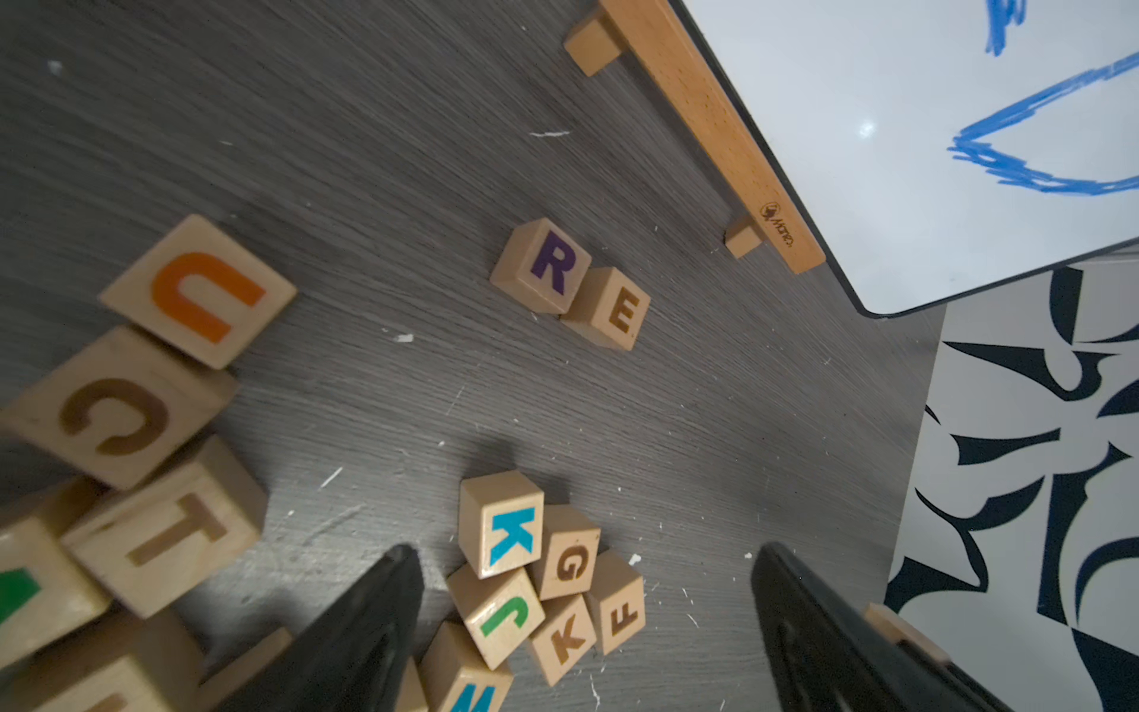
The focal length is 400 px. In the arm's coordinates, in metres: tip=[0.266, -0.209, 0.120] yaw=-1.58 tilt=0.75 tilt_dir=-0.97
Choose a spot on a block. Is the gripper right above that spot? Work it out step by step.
Block: pixel (199, 292)
Going straight down, the gripper lands at: (438, 450)
Offset right in the image ≈ -0.072 m
Offset up in the image ≈ 0.062 m
Image right, in the arm's axes = (cos(yaw), sin(yaw)) = (cos(-1.58), sin(-1.58)) = (-0.009, -1.000)
Image up, in the arm's axes = (-sin(yaw), cos(yaw)) = (1.000, -0.009)
Move = offset right × image right + offset up × image up = -0.072 × (-0.009, -1.000) + 0.062 × (1.000, -0.009) = (0.063, 0.071) m
New position = tip + move = (0.266, -0.209) + (0.063, 0.071) = (0.329, -0.138) m
Length of the move = √(0.063² + 0.071²) = 0.095 m
Lined up (within 0.02 m)? 0.095 ≥ 0.02, so no
